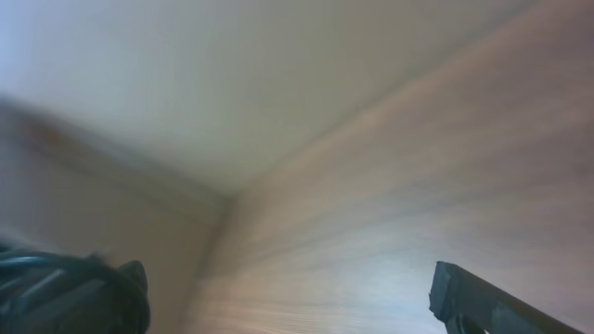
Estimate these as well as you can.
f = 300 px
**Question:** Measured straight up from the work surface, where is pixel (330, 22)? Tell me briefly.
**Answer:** Pixel (330, 22) is 15.7 cm above the work surface.

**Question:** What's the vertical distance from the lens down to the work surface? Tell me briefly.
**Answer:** The lens's height over the work surface is 27.0 cm.

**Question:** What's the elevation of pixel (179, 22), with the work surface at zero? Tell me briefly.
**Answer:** Pixel (179, 22) is 33.8 cm above the work surface.

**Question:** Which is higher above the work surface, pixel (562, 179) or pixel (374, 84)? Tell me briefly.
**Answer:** The one that's higher is pixel (374, 84).

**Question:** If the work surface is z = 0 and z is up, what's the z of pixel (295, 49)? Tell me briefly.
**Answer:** Pixel (295, 49) is 16.7 cm above the work surface.

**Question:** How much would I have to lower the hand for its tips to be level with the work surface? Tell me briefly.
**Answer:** The tool tip's height over the work surface is 21.8 cm.

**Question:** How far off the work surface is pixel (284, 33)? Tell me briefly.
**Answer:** Pixel (284, 33) is 19.7 cm above the work surface.

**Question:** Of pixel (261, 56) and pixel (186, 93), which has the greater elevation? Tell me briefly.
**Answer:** Of pixel (261, 56) and pixel (186, 93), pixel (186, 93) is higher.

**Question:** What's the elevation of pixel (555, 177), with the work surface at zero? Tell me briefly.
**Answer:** Pixel (555, 177) is 0.0 cm above the work surface.

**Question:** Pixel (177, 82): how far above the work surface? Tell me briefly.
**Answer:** Pixel (177, 82) is 30.1 cm above the work surface.

